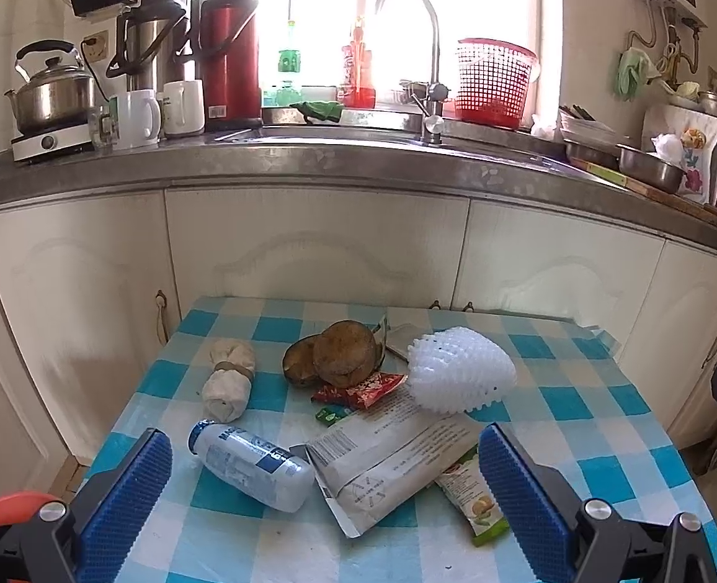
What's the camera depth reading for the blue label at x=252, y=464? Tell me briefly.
Close to 0.23 m.
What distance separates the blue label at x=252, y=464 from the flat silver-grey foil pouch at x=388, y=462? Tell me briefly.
I'd say 0.10 m.
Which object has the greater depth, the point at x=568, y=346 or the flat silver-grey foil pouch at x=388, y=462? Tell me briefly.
The point at x=568, y=346 is the farther one.
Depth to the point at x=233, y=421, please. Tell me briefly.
About 0.31 m from the camera.
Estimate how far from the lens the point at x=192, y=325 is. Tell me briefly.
It's 0.45 m away.
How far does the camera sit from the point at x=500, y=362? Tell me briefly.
0.29 m, roughly.
